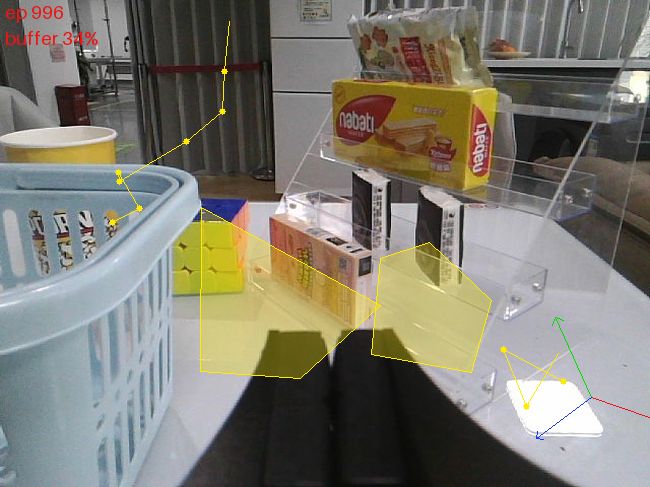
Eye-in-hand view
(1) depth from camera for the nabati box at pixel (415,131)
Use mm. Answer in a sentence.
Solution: The z-distance from the camera to the nabati box at pixel (415,131) is 491 mm.
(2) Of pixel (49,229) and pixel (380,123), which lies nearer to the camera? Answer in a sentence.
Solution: Of the two, pixel (49,229) and pixel (380,123), the one nearest the camera is pixel (49,229).
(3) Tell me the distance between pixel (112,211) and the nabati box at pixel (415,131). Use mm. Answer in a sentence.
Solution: The distance separating pixel (112,211) and the nabati box at pixel (415,131) is roughly 286 mm.
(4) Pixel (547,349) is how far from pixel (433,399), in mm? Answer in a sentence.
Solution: Taking depth into account, pixel (433,399) and pixel (547,349) are 451 mm apart.
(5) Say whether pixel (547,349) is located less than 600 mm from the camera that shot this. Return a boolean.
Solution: True
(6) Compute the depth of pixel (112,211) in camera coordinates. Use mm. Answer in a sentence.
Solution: Seen from the camera, pixel (112,211) lies at a depth of 378 mm.
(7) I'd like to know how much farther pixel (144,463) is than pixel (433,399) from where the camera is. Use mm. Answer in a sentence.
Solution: Depth-wise, pixel (144,463) exceeds pixel (433,399) by 265 mm.
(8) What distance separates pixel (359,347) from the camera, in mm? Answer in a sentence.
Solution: The distance from the camera to pixel (359,347) is 104 mm.
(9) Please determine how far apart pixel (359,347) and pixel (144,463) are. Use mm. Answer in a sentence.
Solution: Pixel (359,347) and pixel (144,463) sit about 309 mm from each other.
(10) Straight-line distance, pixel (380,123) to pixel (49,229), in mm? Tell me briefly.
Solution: Straight-line distance, pixel (380,123) to pixel (49,229): 325 mm.
